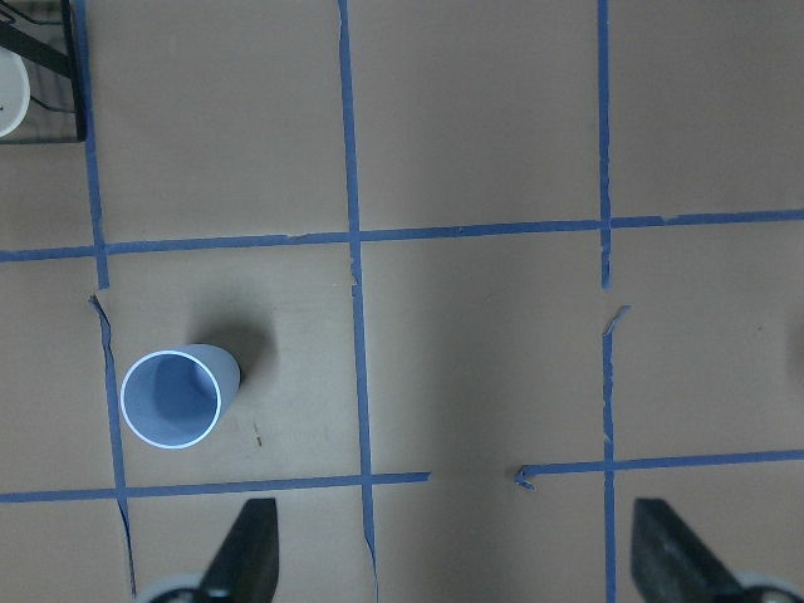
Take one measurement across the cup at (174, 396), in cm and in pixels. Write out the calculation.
Physical size ≈ 9.2 cm
Edges: (121, 396), (234, 396)
Size in the image = 234 - 121 = 113 px
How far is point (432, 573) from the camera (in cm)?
58.5
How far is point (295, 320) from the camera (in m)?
0.561
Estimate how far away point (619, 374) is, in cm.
57.2
